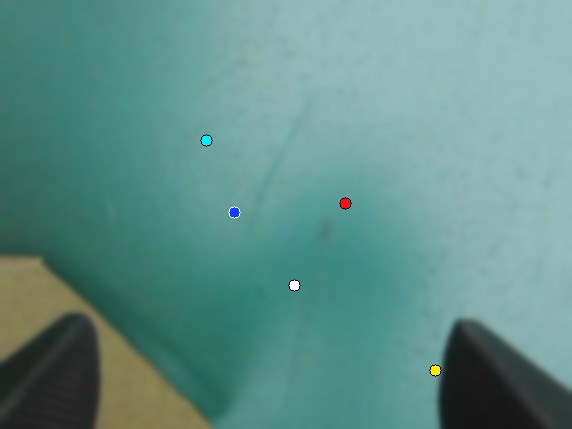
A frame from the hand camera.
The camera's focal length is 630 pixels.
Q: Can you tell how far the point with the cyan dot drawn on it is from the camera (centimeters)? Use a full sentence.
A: The point with the cyan dot drawn on it sits 27.3 centimeters from the camera.
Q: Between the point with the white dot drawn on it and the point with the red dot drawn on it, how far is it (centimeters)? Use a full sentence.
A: From the point with the red dot drawn on it to the point with the white dot drawn on it it is 4.1 centimeters.
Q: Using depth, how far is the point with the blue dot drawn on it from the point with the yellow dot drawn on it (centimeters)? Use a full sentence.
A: The direct distance between the point with the blue dot drawn on it and the point with the yellow dot drawn on it works out to 10.7 centimeters.
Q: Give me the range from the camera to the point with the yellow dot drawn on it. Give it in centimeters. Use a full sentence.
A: The point with the yellow dot drawn on it appears at a camera distance of 27.0 centimeters.
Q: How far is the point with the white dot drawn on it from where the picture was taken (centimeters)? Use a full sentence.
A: Relative to the camera, the point with the white dot drawn on it sits at a depth of 27.3 centimeters.
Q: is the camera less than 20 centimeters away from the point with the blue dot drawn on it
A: no
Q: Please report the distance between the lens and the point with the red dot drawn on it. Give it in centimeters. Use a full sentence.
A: From where the picture was taken, the point with the red dot drawn on it is about 26.9 centimeters away.
